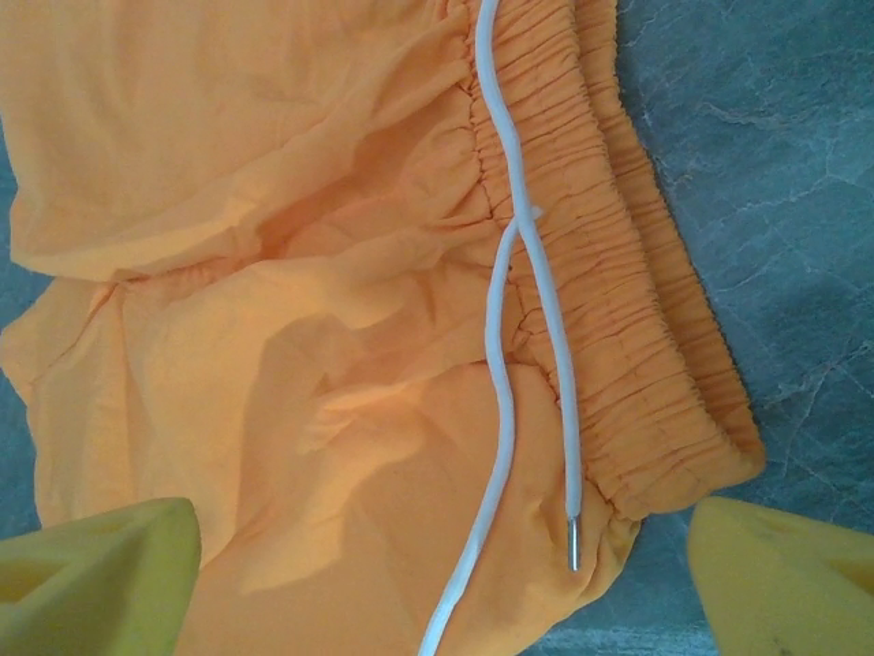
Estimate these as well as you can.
1. When the gathered waistband at (656, 343) is pulled away from the white drawstring at (504, 397), which side of the gathered waistband at (656, 343) goes last, left or right?
left
2. If a cloth were dragged sideways across the view toward the right, which would be the final one it met, the gathered waistband at (656, 343) or the white drawstring at (504, 397)?
the gathered waistband
